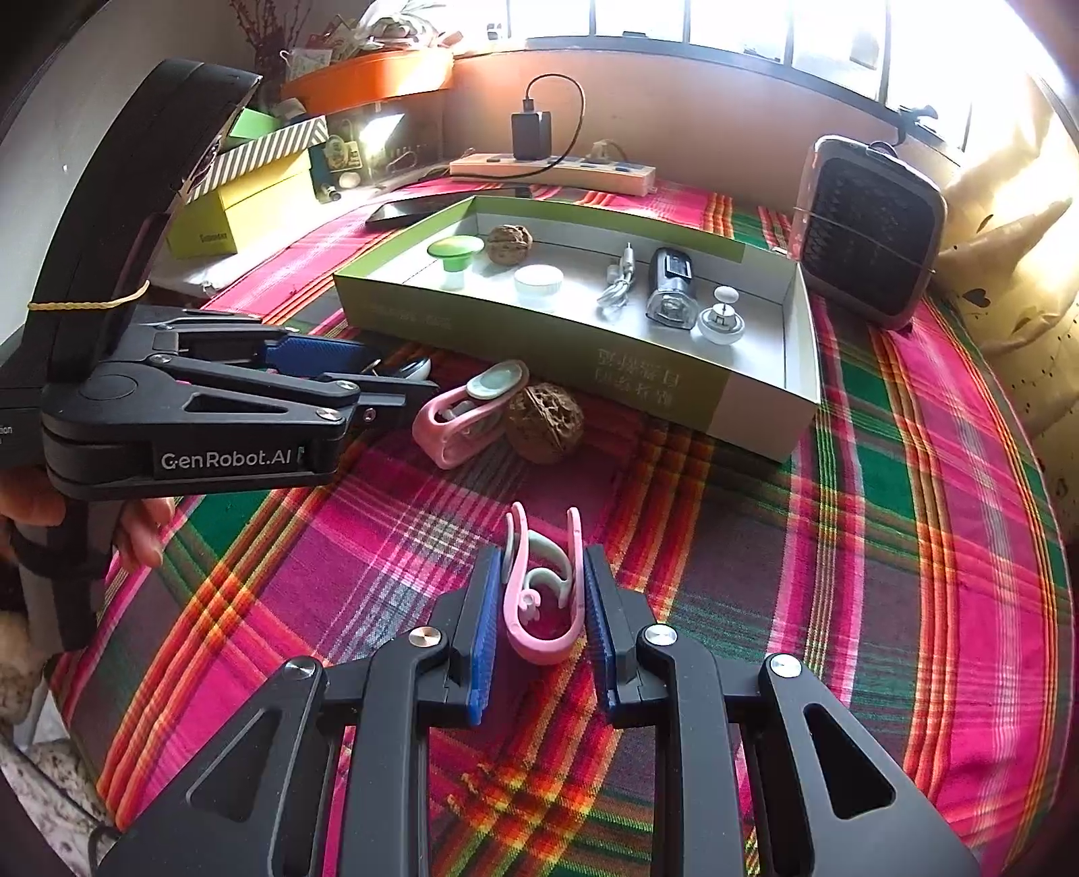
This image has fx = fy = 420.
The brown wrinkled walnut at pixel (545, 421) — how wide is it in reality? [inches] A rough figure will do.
Something like 1 in.
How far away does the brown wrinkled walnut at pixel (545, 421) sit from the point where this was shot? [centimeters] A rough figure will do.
14 cm, roughly.
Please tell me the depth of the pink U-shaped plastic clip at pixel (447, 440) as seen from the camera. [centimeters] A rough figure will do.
It's roughly 14 cm from the lens.
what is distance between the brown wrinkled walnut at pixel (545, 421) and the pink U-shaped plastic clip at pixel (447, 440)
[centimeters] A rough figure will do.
Around 3 cm.
